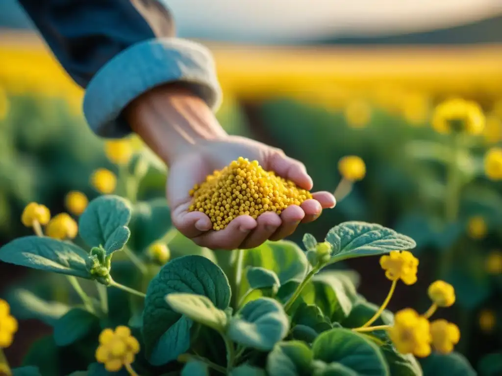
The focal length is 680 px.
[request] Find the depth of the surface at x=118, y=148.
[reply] 29.4 inches
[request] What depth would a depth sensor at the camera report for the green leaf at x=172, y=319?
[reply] 19.8 inches
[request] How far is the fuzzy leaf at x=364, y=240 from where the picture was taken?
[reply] 19.4 inches
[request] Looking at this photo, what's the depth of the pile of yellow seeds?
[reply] 20.2 inches
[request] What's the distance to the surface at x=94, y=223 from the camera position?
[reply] 21.5 inches
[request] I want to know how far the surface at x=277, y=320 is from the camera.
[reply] 17.4 inches
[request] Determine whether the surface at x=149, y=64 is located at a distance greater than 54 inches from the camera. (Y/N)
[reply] N
